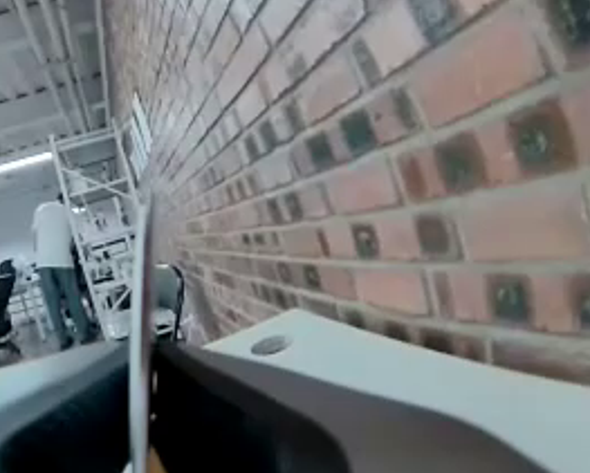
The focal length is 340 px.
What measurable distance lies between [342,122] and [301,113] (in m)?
0.079

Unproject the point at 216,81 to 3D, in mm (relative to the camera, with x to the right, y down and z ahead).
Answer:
(-141, -307, 622)

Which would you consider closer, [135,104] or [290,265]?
[290,265]

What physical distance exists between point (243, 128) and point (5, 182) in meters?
4.243

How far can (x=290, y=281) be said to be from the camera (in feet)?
2.180

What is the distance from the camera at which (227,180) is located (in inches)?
30.25

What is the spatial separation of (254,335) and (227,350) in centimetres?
5.4

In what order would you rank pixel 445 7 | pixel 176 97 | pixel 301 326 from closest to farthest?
pixel 445 7
pixel 301 326
pixel 176 97

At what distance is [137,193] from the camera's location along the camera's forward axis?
2.572 m

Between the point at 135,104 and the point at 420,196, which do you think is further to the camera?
the point at 135,104

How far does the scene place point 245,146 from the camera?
0.628 m

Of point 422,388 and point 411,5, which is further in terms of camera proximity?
point 422,388

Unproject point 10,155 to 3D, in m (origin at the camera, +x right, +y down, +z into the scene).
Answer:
(-3.316, -0.875, 2.968)

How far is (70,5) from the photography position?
182.7 centimetres

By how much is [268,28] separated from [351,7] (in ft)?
0.530

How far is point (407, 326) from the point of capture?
1.412 feet

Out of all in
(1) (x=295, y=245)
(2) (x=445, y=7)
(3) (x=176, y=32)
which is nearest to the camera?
(2) (x=445, y=7)

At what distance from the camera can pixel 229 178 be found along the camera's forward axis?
0.749 m

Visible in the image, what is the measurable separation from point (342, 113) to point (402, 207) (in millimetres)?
123

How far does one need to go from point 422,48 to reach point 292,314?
1.399ft

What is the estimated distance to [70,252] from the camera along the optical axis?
2655 mm

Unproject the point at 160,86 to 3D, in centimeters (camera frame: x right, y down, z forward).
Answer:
(-41.5, -49.2, 97.6)

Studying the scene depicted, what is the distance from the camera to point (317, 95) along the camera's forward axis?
1.346 feet
